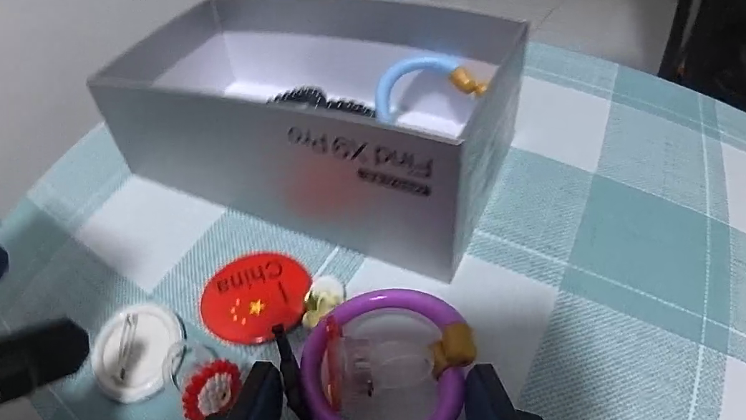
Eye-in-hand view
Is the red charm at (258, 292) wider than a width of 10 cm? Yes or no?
no
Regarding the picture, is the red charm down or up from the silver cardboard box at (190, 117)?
down
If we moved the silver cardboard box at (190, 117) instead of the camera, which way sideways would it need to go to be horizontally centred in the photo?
right
